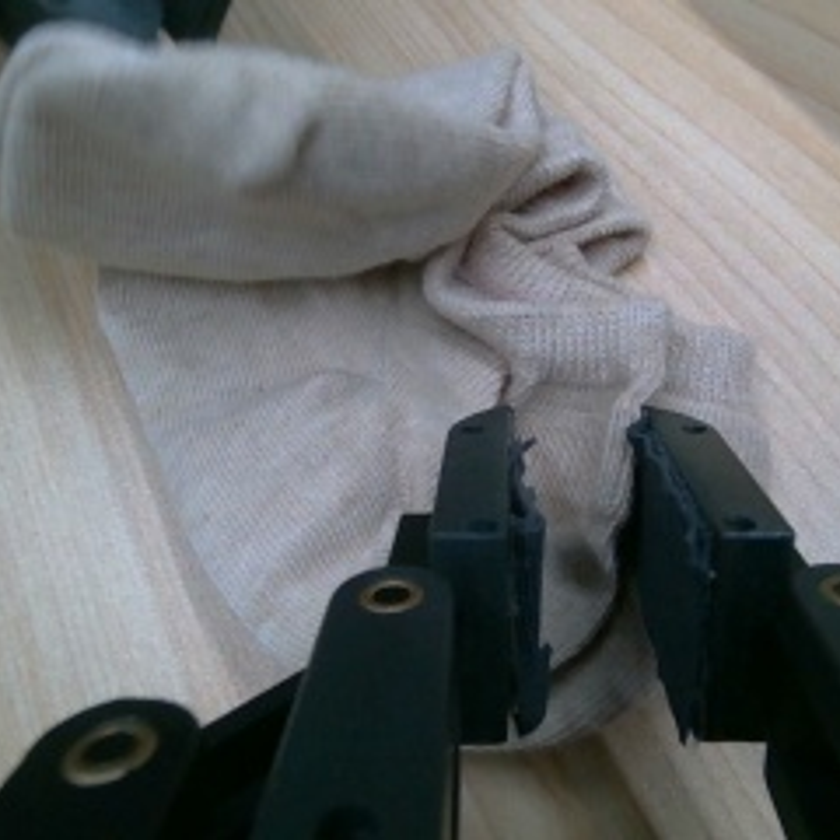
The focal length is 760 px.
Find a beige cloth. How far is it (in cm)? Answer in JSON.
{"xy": [393, 215], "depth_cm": 10.0}
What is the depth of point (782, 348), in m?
0.127
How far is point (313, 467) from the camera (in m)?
0.099
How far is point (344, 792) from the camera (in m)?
0.046
